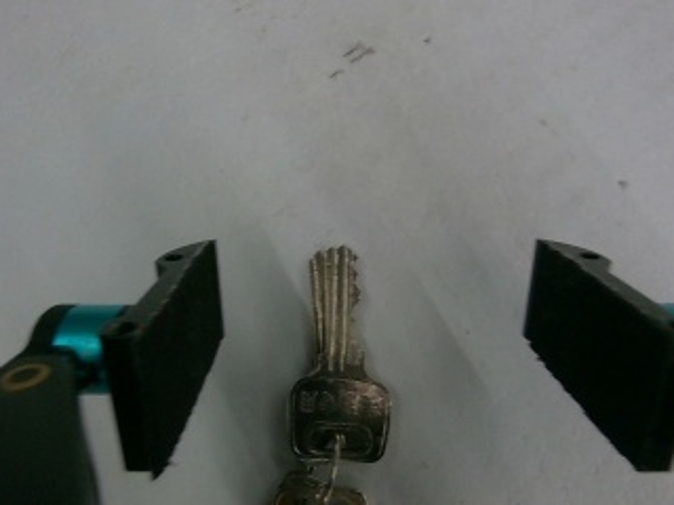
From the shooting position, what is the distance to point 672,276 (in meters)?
0.120

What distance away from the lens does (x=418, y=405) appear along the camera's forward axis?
11.6 centimetres

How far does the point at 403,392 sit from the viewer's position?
4.59 inches

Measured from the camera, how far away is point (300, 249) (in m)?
0.126

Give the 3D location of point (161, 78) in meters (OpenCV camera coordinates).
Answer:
(-0.055, -0.054, 0.140)

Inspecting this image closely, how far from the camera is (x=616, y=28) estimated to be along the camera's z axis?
0.447 ft

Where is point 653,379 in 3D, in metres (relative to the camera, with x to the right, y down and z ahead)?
(0.046, 0.018, 0.067)

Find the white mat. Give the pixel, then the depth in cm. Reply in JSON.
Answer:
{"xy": [91, 127], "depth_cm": 13.8}

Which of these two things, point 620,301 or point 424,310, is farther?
point 424,310

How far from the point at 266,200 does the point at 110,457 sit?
0.074 meters

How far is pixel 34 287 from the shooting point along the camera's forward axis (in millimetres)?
128

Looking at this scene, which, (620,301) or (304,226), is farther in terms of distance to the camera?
(304,226)

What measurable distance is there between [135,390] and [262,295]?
0.063m

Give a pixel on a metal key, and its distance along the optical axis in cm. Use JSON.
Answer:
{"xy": [338, 337], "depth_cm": 11.5}

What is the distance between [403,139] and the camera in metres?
0.132

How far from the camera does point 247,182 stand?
131 millimetres

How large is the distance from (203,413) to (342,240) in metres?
0.058
